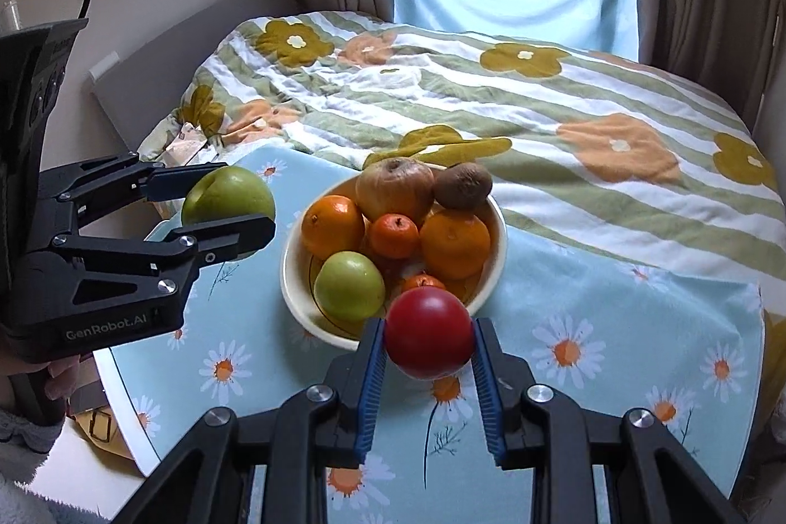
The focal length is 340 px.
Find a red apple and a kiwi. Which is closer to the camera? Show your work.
Red apple: pixel (429, 329), depth ≈ 10.4 cm
Kiwi: pixel (463, 185), depth ≈ 26.3 cm
Compare the depths: 10.4 < 26.3
Closer to the camera: red apple
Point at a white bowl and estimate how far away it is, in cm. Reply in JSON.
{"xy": [299, 268], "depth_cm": 30.0}
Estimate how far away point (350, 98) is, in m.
0.917
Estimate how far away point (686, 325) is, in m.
0.229
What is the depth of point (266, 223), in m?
0.150
